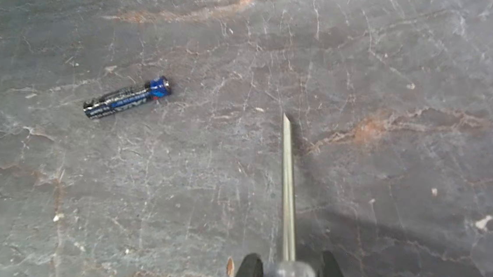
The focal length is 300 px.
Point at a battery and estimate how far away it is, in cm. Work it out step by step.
Location: (135, 94)
Edge pixels: (84, 112), (169, 84)
Size in pixels = sqrt((169 - 84)**2 + (112 - 84)**2) = 89 px
Real size ~ 4.5 cm
Depth = focal length * real size / size in pixels = 300 * 4.5 / 89 = 15.2 cm
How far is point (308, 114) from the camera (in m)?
0.146
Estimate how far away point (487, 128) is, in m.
0.133
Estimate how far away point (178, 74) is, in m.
0.168
